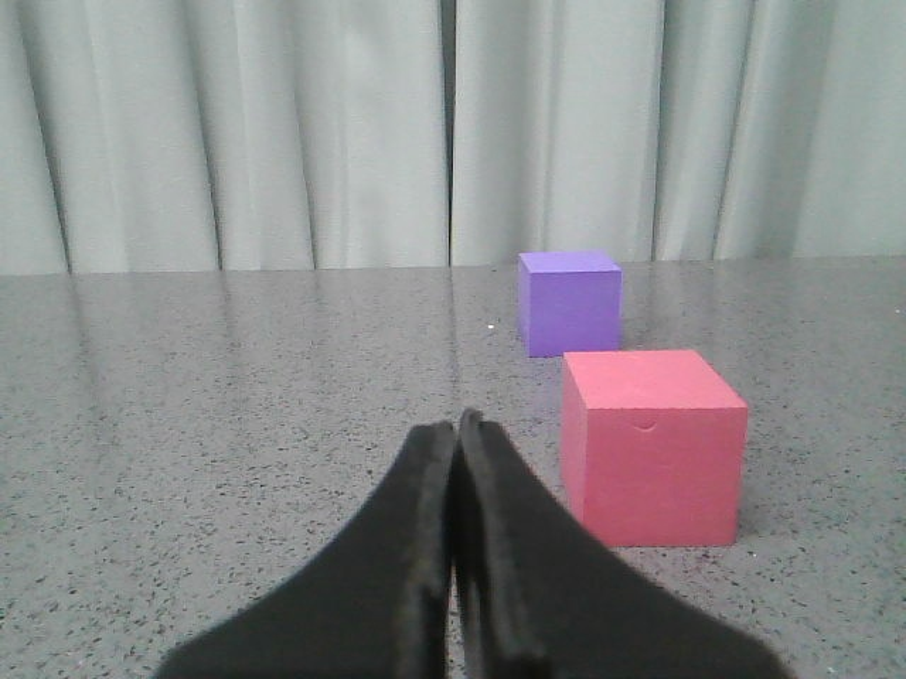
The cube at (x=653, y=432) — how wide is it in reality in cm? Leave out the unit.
7.6

